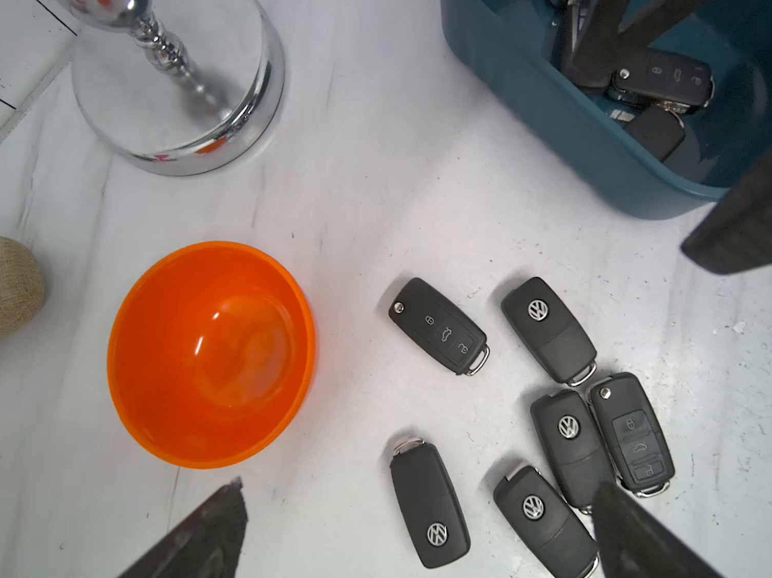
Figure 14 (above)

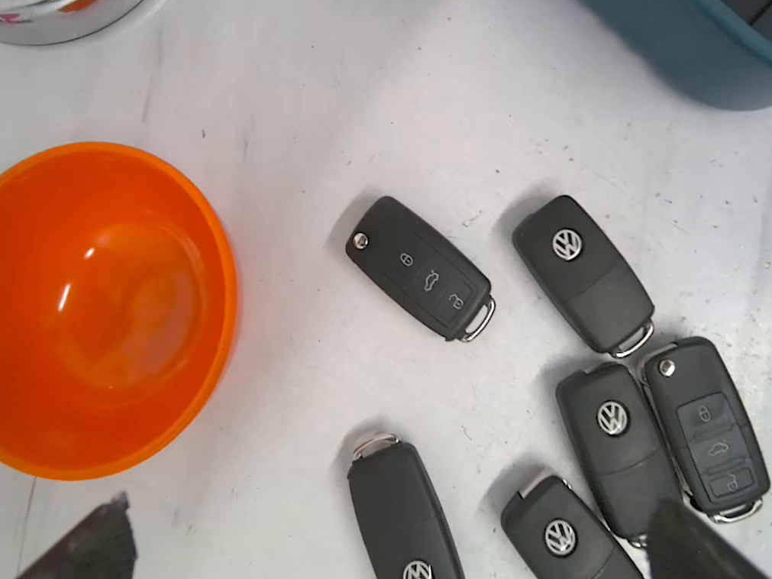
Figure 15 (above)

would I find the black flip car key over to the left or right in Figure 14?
Right.
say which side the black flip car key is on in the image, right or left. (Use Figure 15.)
Right.
